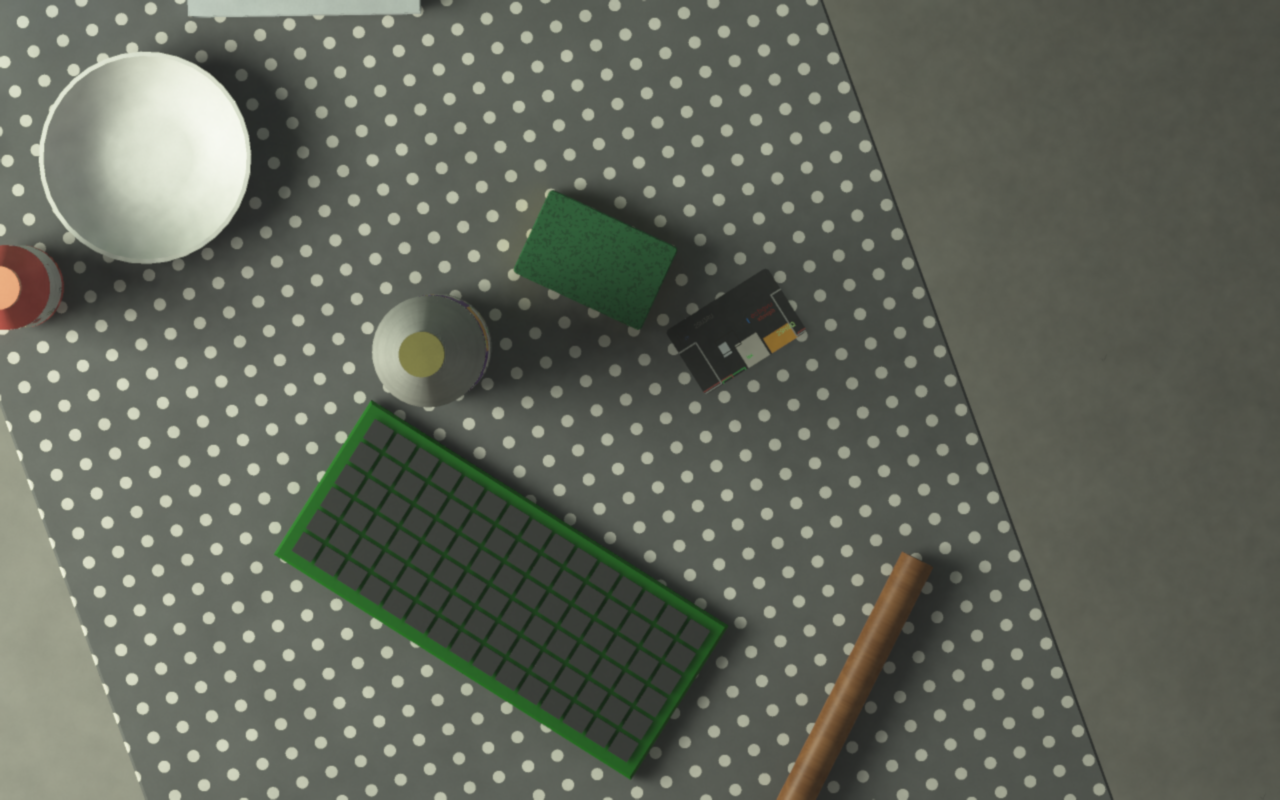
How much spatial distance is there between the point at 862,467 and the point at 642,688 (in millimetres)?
222

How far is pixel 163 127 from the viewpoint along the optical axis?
3866 mm

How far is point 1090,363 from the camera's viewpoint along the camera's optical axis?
454.5 cm

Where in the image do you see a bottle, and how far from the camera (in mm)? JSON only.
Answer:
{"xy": [431, 350], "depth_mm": 3573}

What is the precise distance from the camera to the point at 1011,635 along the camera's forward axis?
387.9 centimetres

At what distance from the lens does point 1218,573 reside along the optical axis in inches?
179.13

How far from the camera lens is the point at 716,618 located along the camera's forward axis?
387.0 centimetres

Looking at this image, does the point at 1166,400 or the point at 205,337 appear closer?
the point at 205,337

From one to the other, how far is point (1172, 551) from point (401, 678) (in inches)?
35.93

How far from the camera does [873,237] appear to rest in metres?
3.872

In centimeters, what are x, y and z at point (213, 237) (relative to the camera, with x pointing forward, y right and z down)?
(383.4, -30.1, -11.5)

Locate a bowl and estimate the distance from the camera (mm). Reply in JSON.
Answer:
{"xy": [144, 157], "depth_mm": 3866}

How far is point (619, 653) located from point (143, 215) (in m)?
0.460

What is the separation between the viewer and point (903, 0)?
14.886 feet

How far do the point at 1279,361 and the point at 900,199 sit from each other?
1.132ft

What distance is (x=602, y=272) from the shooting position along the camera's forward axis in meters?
3.847

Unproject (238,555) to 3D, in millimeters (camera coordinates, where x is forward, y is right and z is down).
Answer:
(3878, -287, 111)
